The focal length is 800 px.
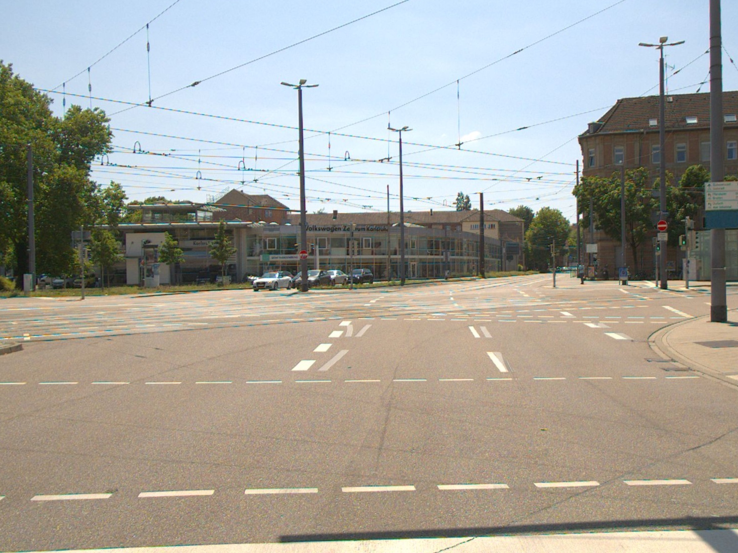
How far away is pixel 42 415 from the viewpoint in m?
8.88

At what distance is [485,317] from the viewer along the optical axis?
80.5 feet

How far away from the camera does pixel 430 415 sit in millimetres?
8693

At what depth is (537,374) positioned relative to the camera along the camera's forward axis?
12176mm

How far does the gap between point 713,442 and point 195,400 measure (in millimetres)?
5929

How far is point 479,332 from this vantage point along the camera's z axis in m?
19.7

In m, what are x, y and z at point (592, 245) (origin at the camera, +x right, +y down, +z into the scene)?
(20.97, -2.74, 74.34)

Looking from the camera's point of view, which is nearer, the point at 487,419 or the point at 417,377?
the point at 487,419

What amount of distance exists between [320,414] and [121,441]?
7.14ft

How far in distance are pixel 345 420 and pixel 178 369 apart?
5.48 m

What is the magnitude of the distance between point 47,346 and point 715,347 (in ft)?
44.0

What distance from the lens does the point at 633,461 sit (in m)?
6.58

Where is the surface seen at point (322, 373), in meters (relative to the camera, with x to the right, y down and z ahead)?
(-0.71, 1.43, 12.38)

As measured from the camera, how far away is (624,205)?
256 ft

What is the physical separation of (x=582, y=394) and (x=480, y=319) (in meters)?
13.4

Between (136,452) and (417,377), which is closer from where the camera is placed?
(136,452)

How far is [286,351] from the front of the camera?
51.8 ft

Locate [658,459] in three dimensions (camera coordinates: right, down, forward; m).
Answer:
(2.39, 1.44, 6.53)

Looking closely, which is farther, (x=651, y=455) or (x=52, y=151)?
(x=52, y=151)

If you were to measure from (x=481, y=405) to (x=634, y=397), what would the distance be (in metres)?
2.08

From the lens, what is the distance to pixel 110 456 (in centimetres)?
683

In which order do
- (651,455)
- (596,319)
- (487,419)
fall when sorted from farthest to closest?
(596,319) → (487,419) → (651,455)

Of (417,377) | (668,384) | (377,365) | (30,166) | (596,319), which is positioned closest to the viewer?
(668,384)
